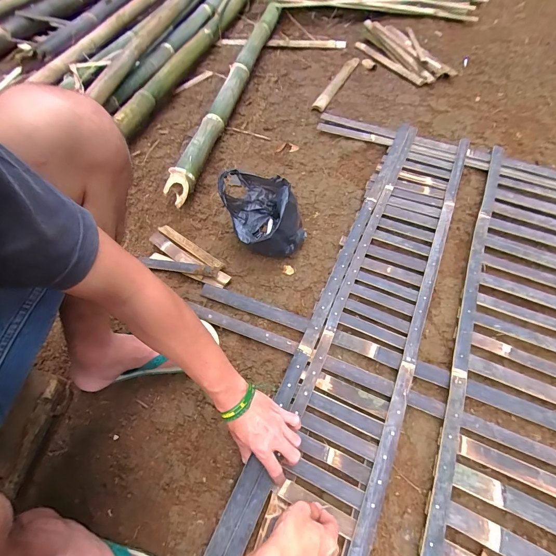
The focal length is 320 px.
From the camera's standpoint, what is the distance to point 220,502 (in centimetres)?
51.4

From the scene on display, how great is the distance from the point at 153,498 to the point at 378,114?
120.0cm

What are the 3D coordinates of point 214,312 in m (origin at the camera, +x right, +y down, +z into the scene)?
(-0.135, 0.072, 0.678)

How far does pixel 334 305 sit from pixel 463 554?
0.427 m

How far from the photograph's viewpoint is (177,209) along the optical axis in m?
0.874

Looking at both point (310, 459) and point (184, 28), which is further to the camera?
point (184, 28)

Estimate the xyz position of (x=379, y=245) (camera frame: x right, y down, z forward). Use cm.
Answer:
(24.4, -7.9, 77.1)

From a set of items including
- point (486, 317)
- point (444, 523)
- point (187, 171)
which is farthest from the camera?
point (187, 171)

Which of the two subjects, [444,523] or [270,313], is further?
[270,313]

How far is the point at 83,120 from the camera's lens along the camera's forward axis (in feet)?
1.031

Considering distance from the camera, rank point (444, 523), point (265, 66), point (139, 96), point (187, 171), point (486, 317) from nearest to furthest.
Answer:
point (444, 523) → point (486, 317) → point (187, 171) → point (139, 96) → point (265, 66)

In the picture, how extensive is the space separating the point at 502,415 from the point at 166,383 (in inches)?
24.72

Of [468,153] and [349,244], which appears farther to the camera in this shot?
[468,153]

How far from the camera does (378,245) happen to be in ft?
2.526

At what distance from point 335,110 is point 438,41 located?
0.632 meters

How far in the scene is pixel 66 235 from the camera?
29.0 cm

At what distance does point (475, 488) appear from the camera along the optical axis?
19.81 inches

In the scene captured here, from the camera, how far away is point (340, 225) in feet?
2.742

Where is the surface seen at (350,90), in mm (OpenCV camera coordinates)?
(267, -693, 1183)

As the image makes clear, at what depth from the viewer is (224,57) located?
1398 mm

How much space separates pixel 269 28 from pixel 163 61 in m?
0.497

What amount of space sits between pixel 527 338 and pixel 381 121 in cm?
76.5

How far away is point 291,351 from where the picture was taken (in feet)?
2.051
